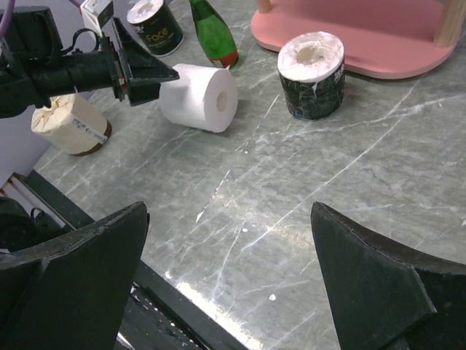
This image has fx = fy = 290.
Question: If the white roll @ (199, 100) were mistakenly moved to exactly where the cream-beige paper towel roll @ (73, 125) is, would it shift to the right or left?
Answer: left

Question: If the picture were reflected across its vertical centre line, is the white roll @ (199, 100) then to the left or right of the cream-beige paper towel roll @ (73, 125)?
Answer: left

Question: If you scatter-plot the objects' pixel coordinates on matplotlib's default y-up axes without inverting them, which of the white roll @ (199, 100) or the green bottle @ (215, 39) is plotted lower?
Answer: the green bottle

